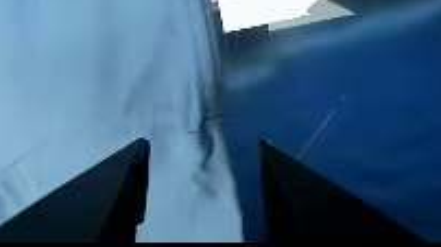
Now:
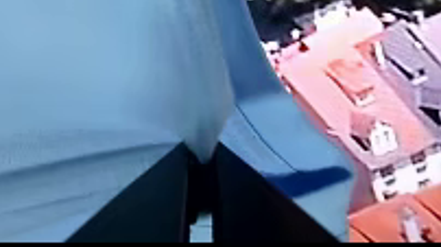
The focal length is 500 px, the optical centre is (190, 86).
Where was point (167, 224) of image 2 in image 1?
on the gripper
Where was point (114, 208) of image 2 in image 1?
on the gripper
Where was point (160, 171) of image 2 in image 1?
on the gripper
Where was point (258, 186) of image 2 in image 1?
on the gripper
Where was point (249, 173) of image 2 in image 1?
on the gripper
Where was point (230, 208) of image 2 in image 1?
on the gripper
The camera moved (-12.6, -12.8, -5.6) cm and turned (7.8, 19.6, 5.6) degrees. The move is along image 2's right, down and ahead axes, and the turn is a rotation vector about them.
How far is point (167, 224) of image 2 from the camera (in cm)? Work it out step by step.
Same point in image 1: it moves with the camera, so can't triangulate
Depth ≈ 13.7 cm
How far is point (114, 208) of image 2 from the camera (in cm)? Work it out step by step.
Same point in image 1: it moves with the camera, so can't triangulate
Depth ≈ 13.6 cm
